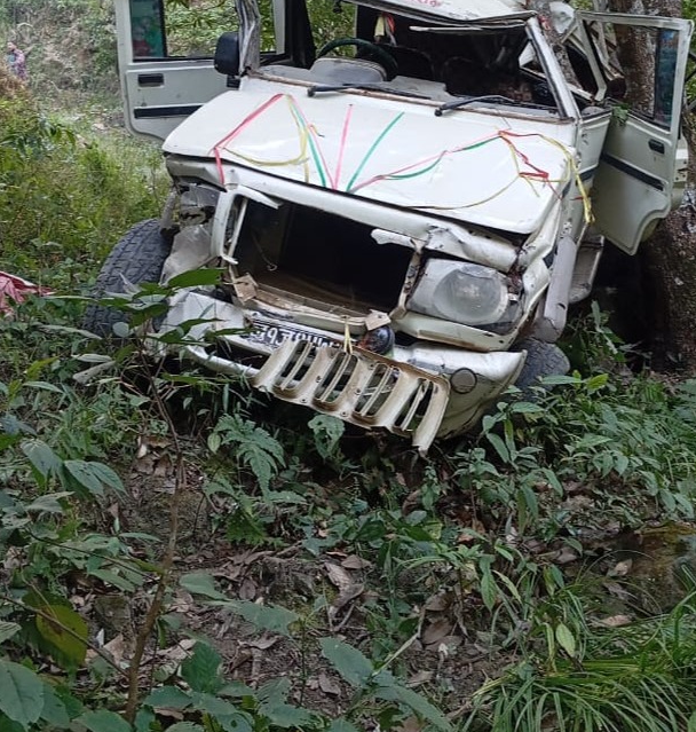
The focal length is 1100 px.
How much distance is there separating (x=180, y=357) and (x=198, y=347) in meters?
0.12

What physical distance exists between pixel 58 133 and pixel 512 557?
407cm

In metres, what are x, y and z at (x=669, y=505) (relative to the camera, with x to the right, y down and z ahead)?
(1.09, 0.47, 3.66)

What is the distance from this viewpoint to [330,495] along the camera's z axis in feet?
12.9

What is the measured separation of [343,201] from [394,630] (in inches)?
68.6

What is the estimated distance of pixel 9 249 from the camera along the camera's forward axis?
5.64 meters

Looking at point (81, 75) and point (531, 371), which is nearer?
point (531, 371)

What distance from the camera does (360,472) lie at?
4.05 metres

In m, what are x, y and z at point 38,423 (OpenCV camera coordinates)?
(-1.09, 0.20, 3.94)

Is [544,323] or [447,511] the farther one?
[544,323]

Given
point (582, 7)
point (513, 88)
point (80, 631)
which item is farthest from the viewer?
point (582, 7)

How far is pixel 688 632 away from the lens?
294cm

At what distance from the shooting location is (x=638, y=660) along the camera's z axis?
112 inches

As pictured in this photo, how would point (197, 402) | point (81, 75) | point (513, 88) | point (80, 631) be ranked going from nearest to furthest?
point (80, 631) < point (197, 402) < point (513, 88) < point (81, 75)

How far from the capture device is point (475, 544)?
3.55 meters

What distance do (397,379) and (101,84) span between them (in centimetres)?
1191

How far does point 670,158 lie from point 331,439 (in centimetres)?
260

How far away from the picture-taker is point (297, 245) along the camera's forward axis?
15.9ft

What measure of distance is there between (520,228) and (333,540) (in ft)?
4.48

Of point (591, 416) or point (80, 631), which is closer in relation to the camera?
point (80, 631)

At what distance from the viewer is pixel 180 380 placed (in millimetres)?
2816

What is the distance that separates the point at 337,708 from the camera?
2.89 meters

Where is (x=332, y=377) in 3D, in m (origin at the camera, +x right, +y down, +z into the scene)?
(-0.05, 0.04, 3.92)
